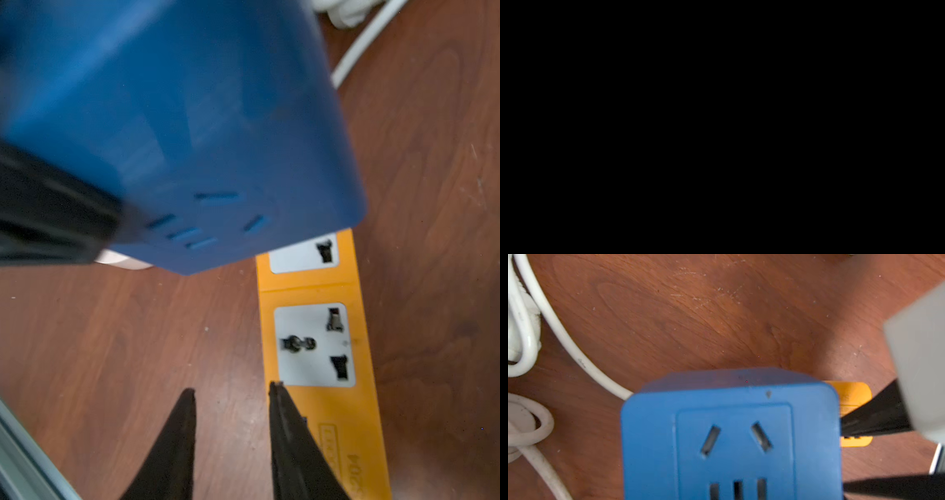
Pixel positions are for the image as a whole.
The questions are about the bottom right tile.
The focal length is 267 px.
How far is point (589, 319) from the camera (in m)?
0.207
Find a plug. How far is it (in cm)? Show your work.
Position in the image: (733, 465)
Opposite edges: (624, 479), (841, 472)
Size in pixels = √((841 - 624)² + (479 - 472)²) = 217 px
Actual size ≈ 5.8 cm
Distance = focal length × actual size / size in pixels = 267 × 5.8 / 217 = 7.1 cm
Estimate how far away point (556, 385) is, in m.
0.197
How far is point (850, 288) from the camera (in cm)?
26.3
